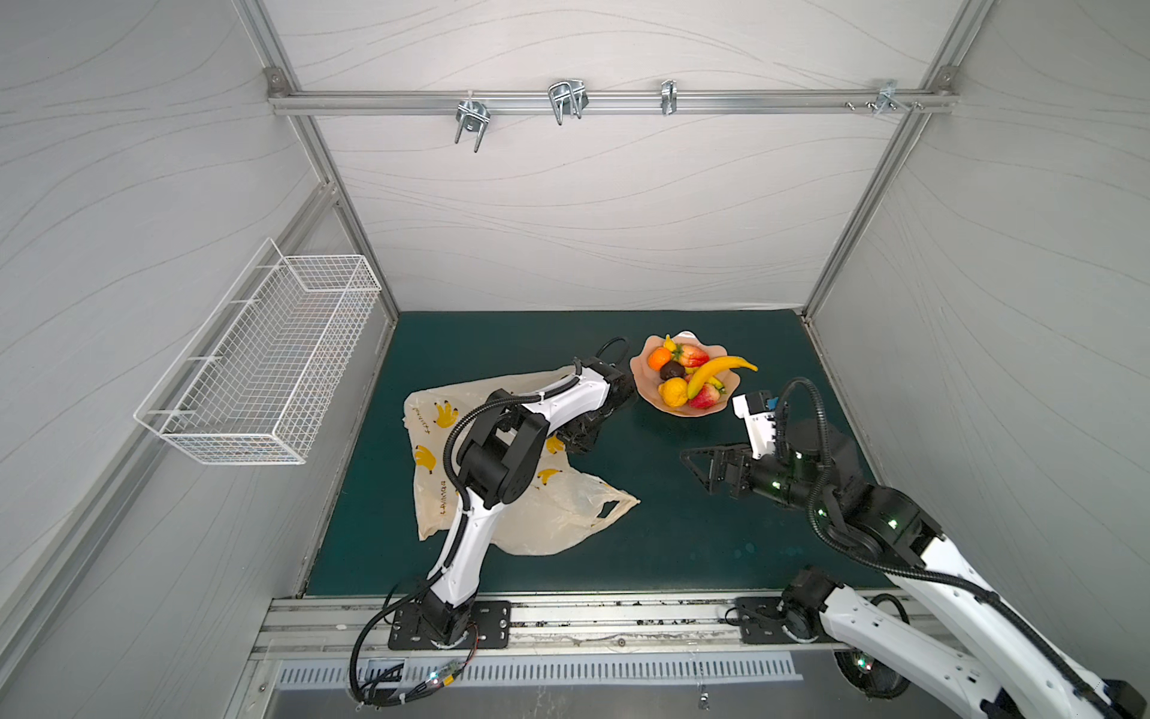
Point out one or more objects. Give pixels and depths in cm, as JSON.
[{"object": "dark brown toy fruit", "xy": [673, 369], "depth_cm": 105.5}, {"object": "red strawberry toy", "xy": [691, 356], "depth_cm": 104.2}]
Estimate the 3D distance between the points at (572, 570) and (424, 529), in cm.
28.1
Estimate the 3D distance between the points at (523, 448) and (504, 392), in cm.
8.8
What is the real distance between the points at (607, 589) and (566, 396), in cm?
39.9
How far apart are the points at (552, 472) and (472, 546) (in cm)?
29.4
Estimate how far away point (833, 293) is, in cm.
120.5
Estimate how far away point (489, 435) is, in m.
0.577
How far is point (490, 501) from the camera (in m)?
0.566
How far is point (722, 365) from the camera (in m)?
1.034
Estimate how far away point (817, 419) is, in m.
0.474
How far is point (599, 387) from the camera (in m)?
0.706
